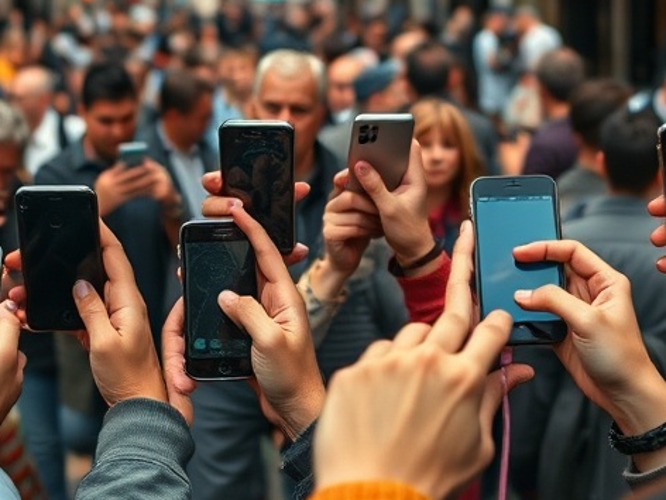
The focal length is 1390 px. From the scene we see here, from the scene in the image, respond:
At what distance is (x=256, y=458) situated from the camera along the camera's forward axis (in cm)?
471

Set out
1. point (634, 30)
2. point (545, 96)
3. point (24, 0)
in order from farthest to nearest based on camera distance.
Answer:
point (24, 0) → point (634, 30) → point (545, 96)

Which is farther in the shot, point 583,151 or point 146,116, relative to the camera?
point 146,116

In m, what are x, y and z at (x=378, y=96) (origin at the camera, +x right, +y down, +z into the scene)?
(0.28, -0.94, 8.55)

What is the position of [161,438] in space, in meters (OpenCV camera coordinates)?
(-0.24, 0.26, 1.94)

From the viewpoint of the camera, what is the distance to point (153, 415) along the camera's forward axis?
197 centimetres

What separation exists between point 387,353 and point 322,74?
490 centimetres

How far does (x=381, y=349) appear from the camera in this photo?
1.52m

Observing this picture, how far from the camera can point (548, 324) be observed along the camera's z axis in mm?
2071

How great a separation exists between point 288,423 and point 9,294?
585 millimetres

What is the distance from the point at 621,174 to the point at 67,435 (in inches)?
91.9

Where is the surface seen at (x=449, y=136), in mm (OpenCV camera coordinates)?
(454, -445, 5491)

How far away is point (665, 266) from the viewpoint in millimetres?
2302

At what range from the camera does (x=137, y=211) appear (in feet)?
16.3

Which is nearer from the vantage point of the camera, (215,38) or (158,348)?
(158,348)

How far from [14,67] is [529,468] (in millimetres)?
10094

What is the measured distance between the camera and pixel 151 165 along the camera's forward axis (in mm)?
4685

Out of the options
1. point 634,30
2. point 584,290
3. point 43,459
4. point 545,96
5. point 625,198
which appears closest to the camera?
point 584,290

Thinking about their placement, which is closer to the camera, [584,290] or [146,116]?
[584,290]

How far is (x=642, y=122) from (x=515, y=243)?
266cm

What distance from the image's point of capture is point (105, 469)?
187 centimetres

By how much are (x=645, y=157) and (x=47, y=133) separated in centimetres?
533

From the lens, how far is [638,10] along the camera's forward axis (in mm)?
17835
